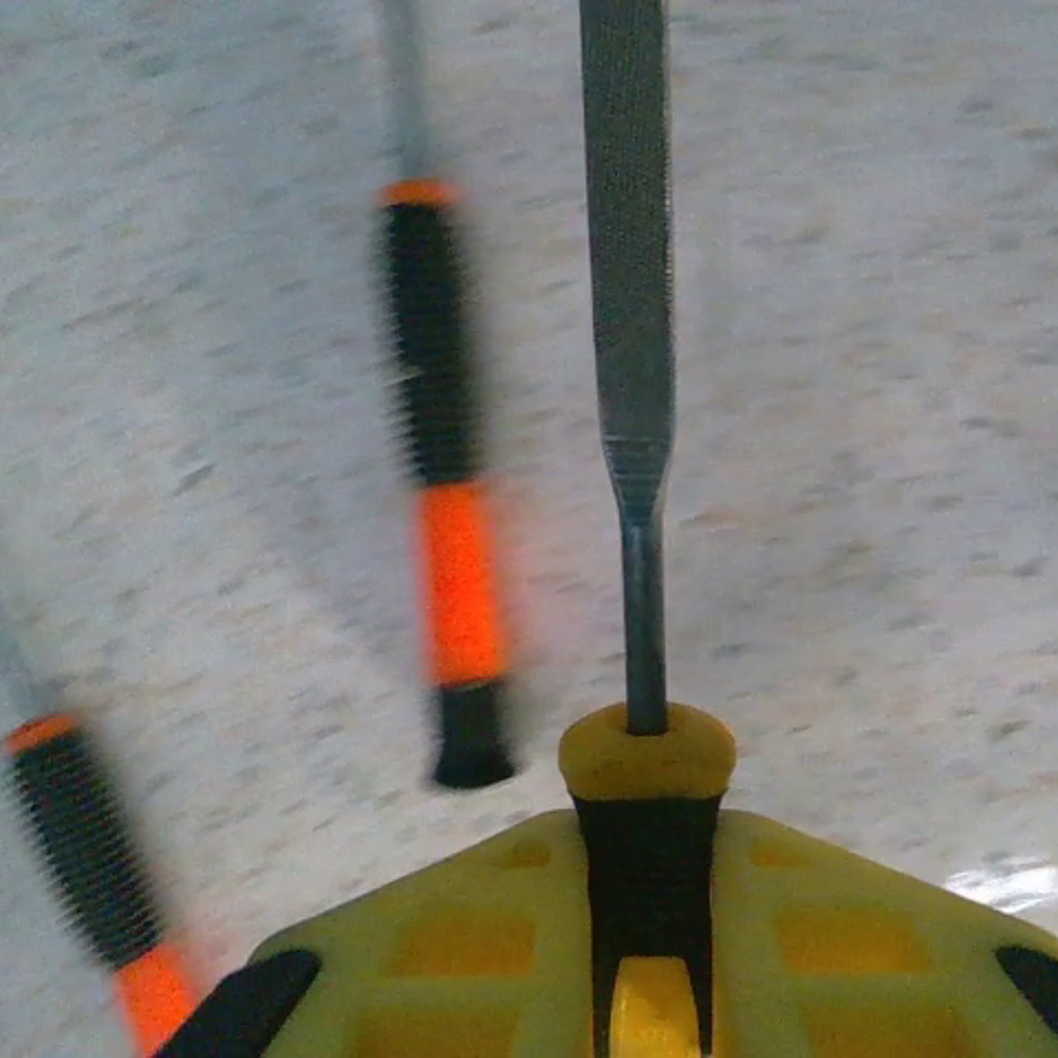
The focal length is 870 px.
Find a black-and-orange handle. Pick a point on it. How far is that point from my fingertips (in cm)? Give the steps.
Where the fingertips would meet: at (653, 858), depth ≈ 9.3 cm
Black-and-orange handle: at (424, 274), depth ≈ 13.2 cm
Forward = object depth - fingertip depth = 13.2 - 9.3 = 3.9 cm
Right of the fingertips ≈ -3.4 cm
Down from the fingertips ≈ -7.5 cm
Total distance = sqrt(forward^2 + right^2 + down^2) = sqrt(3.9^2 + (-3.4)^2 + (-7.5)^2) = 9.1 cm
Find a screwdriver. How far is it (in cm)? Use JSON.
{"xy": [67, 799], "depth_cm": 15.3}
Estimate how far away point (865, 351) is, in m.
0.133
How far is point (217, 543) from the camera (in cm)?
15.3
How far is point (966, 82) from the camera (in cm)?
12.7
